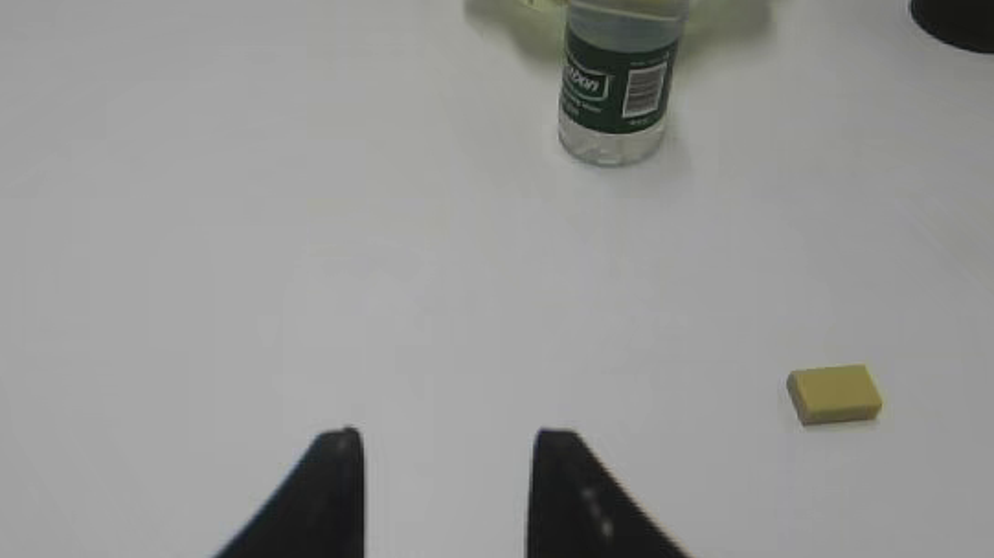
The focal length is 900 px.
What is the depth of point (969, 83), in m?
0.534
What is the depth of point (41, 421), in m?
0.401
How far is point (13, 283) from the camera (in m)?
0.455
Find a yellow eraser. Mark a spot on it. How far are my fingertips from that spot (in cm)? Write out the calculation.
Where the fingertips would meet: pixel (444, 522), depth ≈ 12.0 cm
Yellow eraser: pixel (835, 395), depth ≈ 38.2 cm
Forward = object depth - fingertip depth = 38.2 - 12.0 = 26.2 cm
Right of the fingertips ≈ 17.0 cm
Down from the fingertips ≈ 2.3 cm
Distance = √(forward² + right² + down²) = √(26.2² + 17.0² + 2.3²) = 31.3 cm
